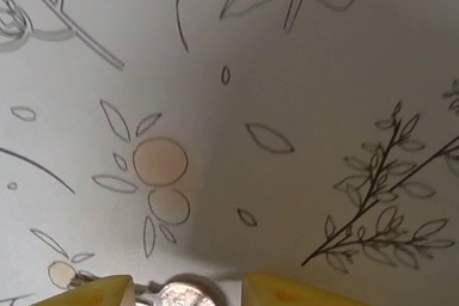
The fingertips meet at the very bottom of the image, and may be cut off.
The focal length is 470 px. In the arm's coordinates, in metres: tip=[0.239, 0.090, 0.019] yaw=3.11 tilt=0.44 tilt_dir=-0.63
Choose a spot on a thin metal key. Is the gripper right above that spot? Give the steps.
Thin metal key: pixel (177, 300)
Where the gripper would land: (204, 270)
Gap right in the image ≈ -0.006 m
Gap up in the image ≈ -0.009 m
Image right, in the arm's axes = (cos(yaw), sin(yaw)) = (cos(3.11), sin(3.11)) = (-1.000, 0.032)
Image up, in the arm's axes = (-sin(yaw), cos(yaw)) = (-0.032, -1.000)
Move = gap right × image right + gap up × image up = -0.006 × (-1.000, 0.032) + (-0.009) × (-0.032, -1.000) = (0.006, 0.009) m
Target = tip + move = (0.239, 0.090) + (0.006, 0.009) = (0.245, 0.099) m
Distance to move = √(0.006² + 0.009²) = 0.011 m
Lined up (within 0.02 m)? 0.011 < 0.02, so yes
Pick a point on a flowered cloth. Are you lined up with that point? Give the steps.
Flowered cloth: pixel (335, 69)
Where the gripper would land: (204, 270)
Gap right in the image ≈ 0.026 m
Gap up in the image ≈ 0.045 m
Image right, in the arm's axes = (cos(yaw), sin(yaw)) = (cos(3.11), sin(3.11)) = (-1.000, 0.032)
Image up, in the arm's axes = (-sin(yaw), cos(yaw)) = (-0.032, -1.000)
Move = gap right × image right + gap up × image up = 0.026 × (-1.000, 0.032) + 0.045 × (-0.032, -1.000) = (-0.027, -0.044) m
Target = tip + move = (0.239, 0.090) + (-0.027, -0.044) = (0.212, 0.046) m
Distance to move = √((-0.027)² + (-0.044)²) = 0.052 m
Lined up (within 0.02 m)? 0.052 ≥ 0.02, so no
